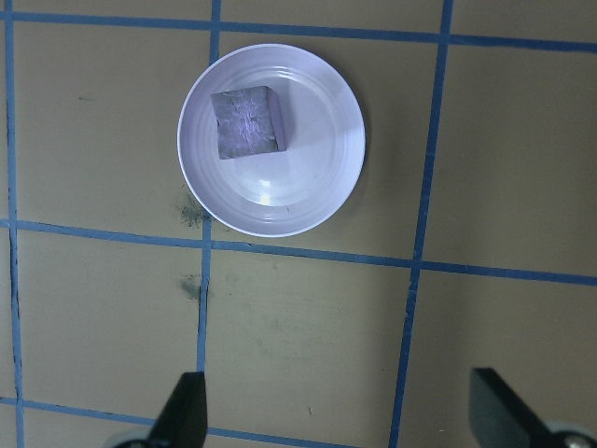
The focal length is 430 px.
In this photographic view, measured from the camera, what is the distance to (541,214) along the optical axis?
1.510 ft

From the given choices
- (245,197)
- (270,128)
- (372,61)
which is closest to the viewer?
(270,128)

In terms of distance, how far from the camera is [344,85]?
438mm

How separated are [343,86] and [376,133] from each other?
62 mm

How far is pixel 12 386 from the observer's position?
55.8 centimetres

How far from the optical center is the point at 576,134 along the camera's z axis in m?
0.444

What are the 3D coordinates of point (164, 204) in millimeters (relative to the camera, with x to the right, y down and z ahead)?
(-161, -19, 499)

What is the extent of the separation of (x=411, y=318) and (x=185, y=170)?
30.2 centimetres

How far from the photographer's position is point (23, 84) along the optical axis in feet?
1.617

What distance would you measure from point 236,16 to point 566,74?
347 mm

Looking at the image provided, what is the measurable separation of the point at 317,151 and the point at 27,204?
1.162ft

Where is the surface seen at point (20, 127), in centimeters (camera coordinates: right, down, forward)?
(-33.0, -11.0, 50.1)

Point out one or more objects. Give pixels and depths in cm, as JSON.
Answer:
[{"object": "purple block", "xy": [243, 122], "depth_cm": 41.4}, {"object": "lavender plate", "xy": [318, 158], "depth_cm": 47.0}]

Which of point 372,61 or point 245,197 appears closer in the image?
point 372,61

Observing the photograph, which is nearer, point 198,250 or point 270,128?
point 270,128

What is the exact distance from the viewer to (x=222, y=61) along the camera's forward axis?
44.2cm

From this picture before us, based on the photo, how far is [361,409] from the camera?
51.5cm

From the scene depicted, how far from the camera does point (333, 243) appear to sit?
0.487 meters
